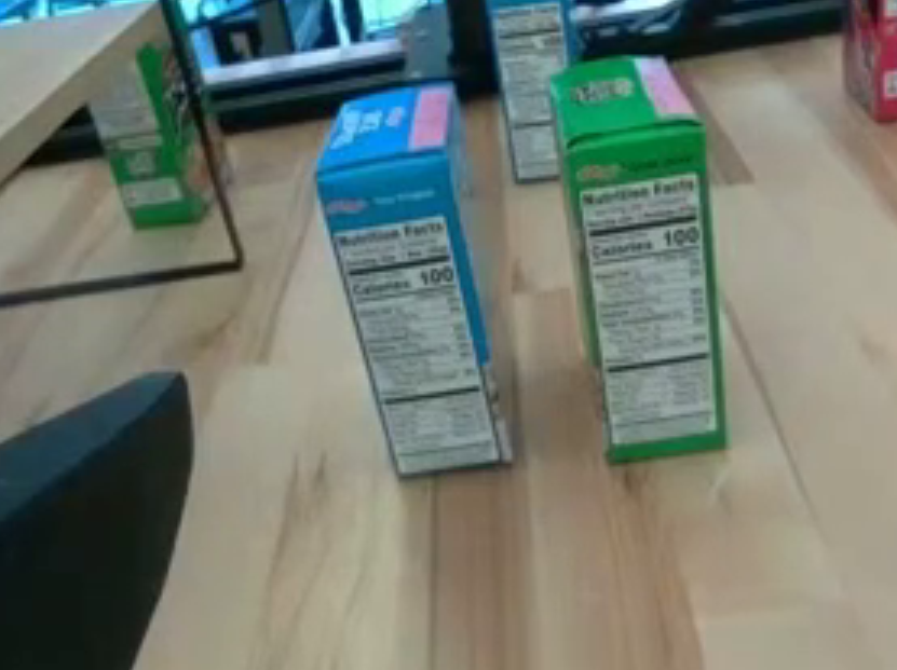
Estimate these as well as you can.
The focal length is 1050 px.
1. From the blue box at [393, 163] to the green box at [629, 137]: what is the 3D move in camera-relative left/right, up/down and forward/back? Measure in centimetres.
right by 7.4 / up by 0.7 / back by 1.3
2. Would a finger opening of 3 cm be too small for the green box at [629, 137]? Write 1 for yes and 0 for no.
1
